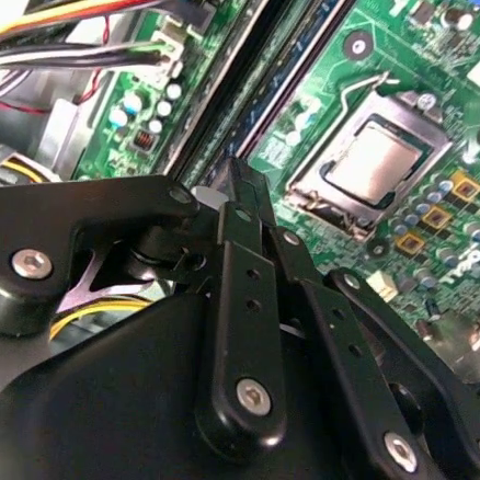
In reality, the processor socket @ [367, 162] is seven centimetres wide.
